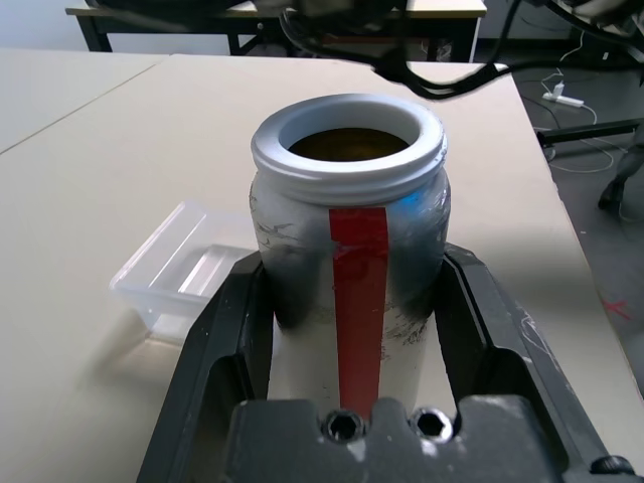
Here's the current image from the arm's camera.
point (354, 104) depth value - 103 millimeters
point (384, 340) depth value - 103 millimeters
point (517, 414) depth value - 63 millimeters
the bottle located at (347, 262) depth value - 88 millimeters
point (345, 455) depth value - 57 millimeters
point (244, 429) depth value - 62 millimeters
